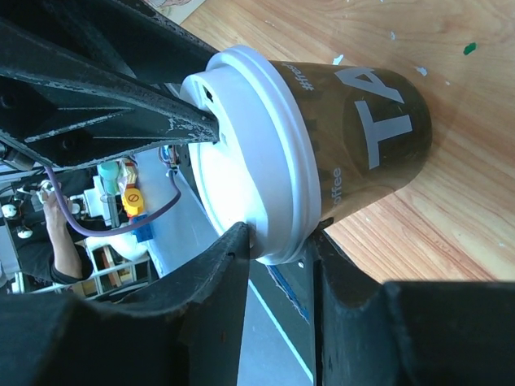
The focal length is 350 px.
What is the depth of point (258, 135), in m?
0.112
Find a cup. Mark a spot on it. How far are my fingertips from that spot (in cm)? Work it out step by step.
Where the fingertips would meet: at (278, 231), depth ≈ 14.9 cm
Cup: at (320, 148), depth ≈ 12.0 cm
Forward = object depth − fingertip depth = 12.0 − 14.9 = -2.9 cm
Right of the fingertips ≈ 1.6 cm
Down from the fingertips ≈ -3.2 cm
Distance = √(forward² + right² + down²) = √((-2.9)² + 1.6² + (-3.2)²) = 4.6 cm
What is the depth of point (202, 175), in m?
0.163
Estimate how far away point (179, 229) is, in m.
0.634
